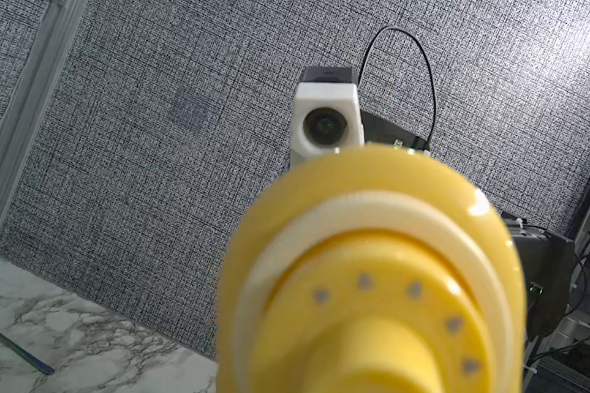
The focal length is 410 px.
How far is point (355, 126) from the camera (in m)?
0.201
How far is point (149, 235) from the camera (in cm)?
75.2
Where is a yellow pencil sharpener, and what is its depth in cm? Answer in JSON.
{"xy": [369, 304], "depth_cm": 5.6}
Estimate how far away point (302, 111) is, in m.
0.196
